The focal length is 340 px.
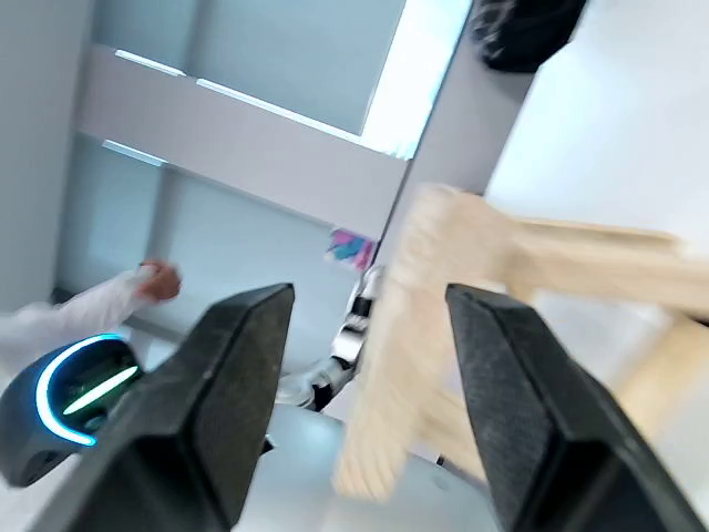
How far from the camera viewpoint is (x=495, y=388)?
68mm

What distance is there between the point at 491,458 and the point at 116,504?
67 millimetres

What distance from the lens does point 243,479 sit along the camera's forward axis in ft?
0.23

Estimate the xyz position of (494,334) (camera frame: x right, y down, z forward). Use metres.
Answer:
(0.028, 0.010, 0.068)

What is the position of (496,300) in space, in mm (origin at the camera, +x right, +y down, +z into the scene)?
(31, 4, 76)

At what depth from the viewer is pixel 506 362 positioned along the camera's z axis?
0.06 m

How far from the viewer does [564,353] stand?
61 millimetres

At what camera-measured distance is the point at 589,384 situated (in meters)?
0.06

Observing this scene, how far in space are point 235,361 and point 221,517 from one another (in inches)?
1.17

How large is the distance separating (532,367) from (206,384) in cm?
5.6

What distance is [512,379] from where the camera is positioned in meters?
0.06

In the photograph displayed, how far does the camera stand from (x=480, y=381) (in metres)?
0.08

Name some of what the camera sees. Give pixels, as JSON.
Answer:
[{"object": "stool", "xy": [443, 321]}]

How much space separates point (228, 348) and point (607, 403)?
6.7cm

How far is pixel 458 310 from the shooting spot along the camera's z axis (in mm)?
91
